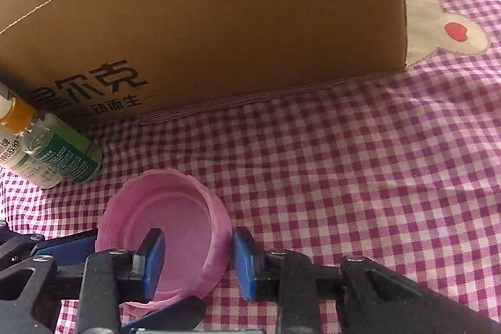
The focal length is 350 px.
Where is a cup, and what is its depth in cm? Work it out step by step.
Position in the image: (174, 208)
Edge pixels: (143, 172), (183, 298)
Size in the image = √((183 − 143)² + (298 − 172)²) = 132 px
Physical size ≈ 5.9 cm
Depth = focal length × physical size ÷ size in the image = 350 × 5.9 ÷ 132 = 15.6 cm
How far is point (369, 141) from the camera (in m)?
0.15
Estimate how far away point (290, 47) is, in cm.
15.9
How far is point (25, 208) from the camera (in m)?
0.25
